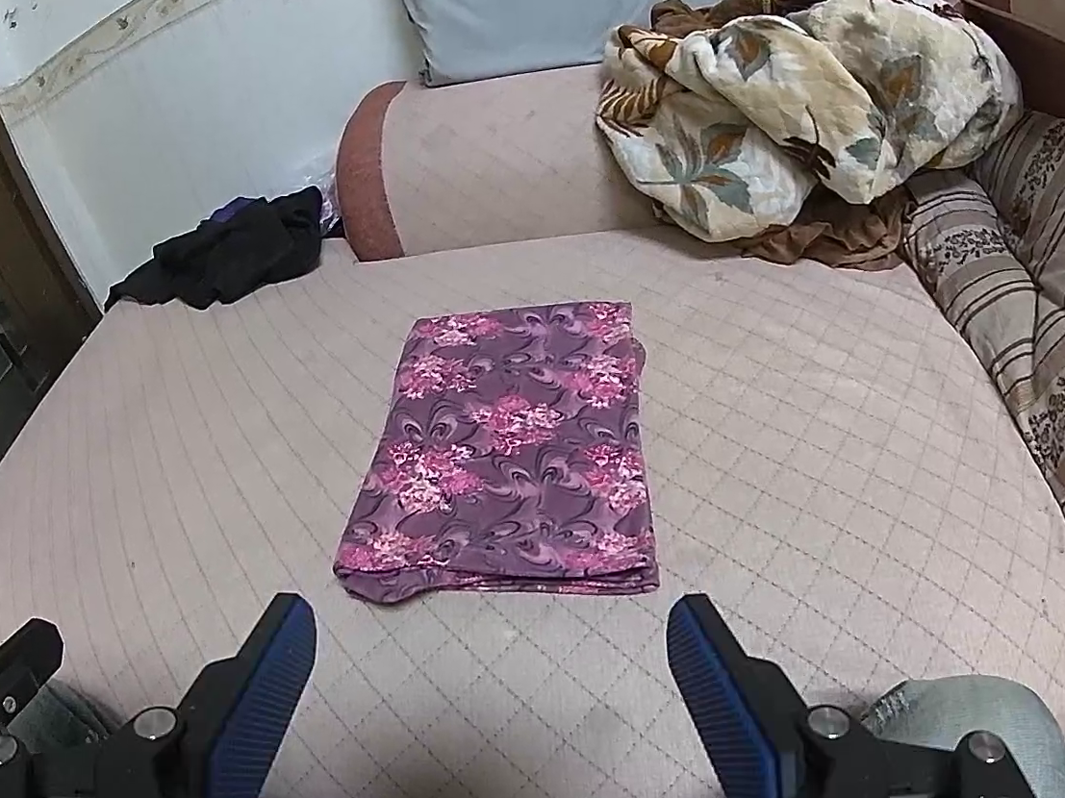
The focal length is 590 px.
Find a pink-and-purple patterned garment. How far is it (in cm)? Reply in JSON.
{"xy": [505, 477], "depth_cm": 43.4}
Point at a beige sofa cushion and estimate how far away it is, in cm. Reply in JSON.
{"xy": [842, 477], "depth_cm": 40.3}
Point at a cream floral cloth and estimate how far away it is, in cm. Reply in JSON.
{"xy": [863, 82], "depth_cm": 47.3}
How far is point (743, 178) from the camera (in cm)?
58.6
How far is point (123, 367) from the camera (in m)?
0.785
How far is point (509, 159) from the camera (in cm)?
75.6
